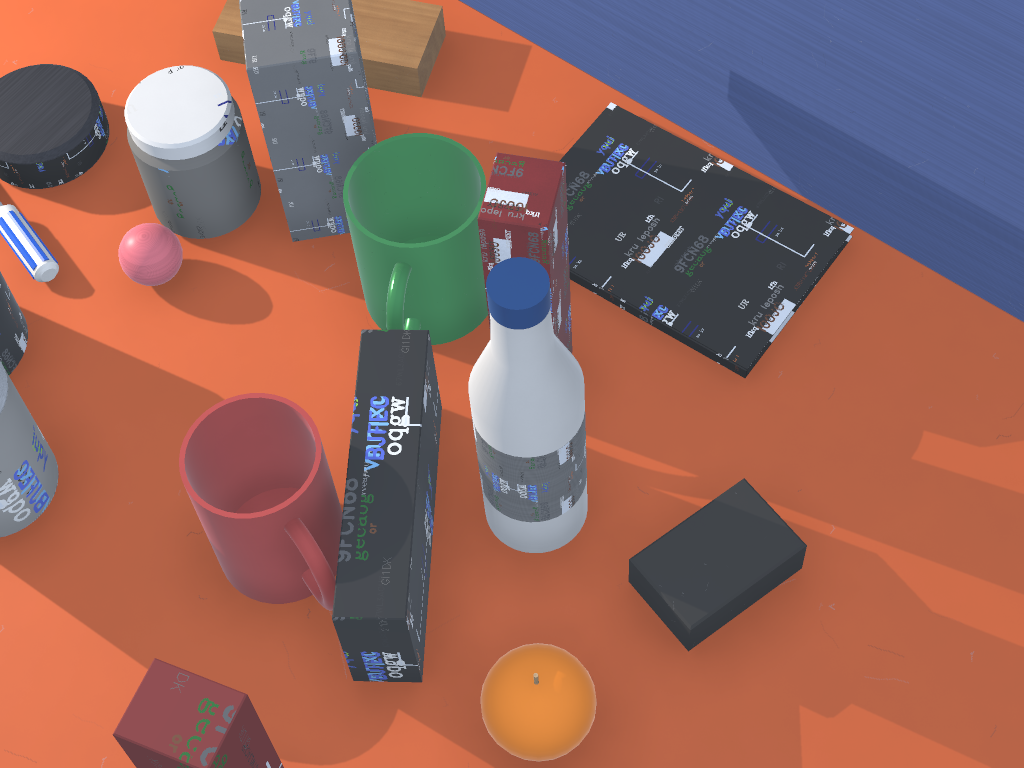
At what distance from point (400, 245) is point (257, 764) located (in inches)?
12.47

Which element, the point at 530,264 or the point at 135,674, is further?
the point at 135,674

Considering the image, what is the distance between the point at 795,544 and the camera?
0.954 metres

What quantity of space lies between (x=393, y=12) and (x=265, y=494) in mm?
361

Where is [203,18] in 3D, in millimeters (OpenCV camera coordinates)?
(-218, -258, 1223)

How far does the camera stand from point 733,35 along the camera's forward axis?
4.925 ft

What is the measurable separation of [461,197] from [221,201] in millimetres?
155

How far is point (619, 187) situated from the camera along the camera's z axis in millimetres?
1116

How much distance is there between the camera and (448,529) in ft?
3.299

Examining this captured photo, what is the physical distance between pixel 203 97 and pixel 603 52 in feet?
2.195

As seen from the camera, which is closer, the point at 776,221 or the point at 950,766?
the point at 950,766

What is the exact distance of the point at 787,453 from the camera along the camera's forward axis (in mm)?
1020

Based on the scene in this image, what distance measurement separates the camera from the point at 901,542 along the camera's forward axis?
987 millimetres

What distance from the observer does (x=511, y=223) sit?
0.885 m

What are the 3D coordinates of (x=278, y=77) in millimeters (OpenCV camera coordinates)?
(-133, -175, 985)

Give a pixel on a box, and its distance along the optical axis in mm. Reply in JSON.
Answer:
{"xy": [309, 104], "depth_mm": 1008}

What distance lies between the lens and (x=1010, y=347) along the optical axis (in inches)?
41.35

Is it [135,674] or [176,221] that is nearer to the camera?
[135,674]
